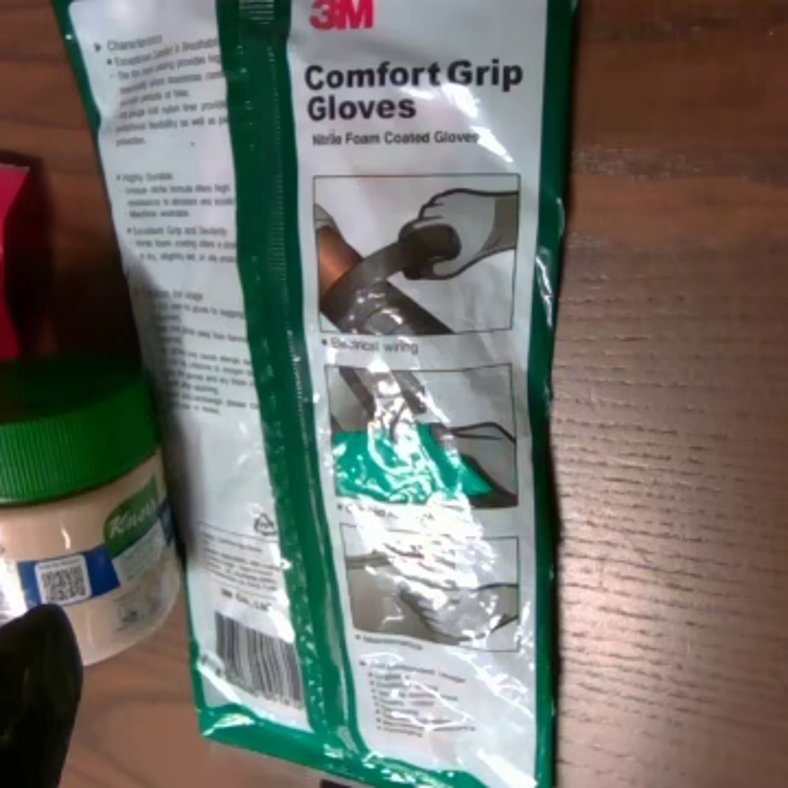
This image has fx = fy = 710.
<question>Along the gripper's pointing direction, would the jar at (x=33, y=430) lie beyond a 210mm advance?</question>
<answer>No.</answer>
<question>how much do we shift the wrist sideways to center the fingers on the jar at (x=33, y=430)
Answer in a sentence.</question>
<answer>To be in line with the jar at (x=33, y=430), the fingertips should slide 101mm left.</answer>
